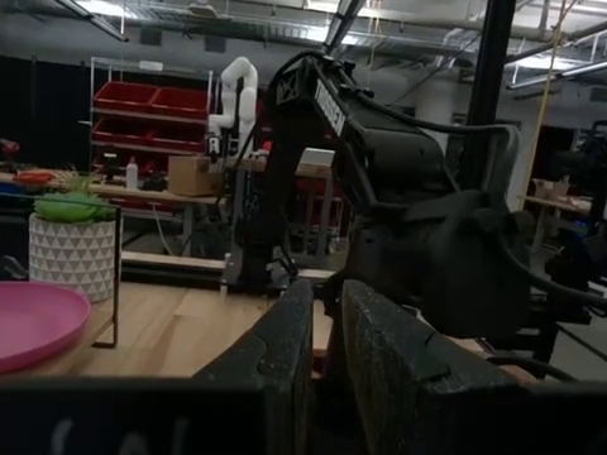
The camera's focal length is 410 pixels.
Prompt: what is the distance from camera to pixel (x=587, y=89) minus the distance to pixel (x=355, y=277)
(in centimetres) Leave out the unit.
Response: 440.2

Prompt: what is the distance from camera to pixel (x=333, y=400) minus the distance to pixel (x=506, y=293)
(in centimetres) Leave out the unit.
Response: 4.8

Prompt: what is the distance from camera to pixel (x=278, y=138) minus the distance to pixel (x=10, y=351)
(in centimetres) Leave out the unit.
Response: 13.5

Prompt: Length of the straight line joining pixel (x=278, y=138) and pixel (x=587, y=89) (centimetres)? Leave out the unit.
Response: 546.0

Prompt: How far is pixel (x=382, y=132) from me, looking through this camera (centimetres)? Leave out the unit.
Response: 28.6

Prompt: How much distance lies between pixel (x=10, y=351) and pixel (x=355, y=277), point to point (centimetres)? Leave out the unit.
Response: 37.7

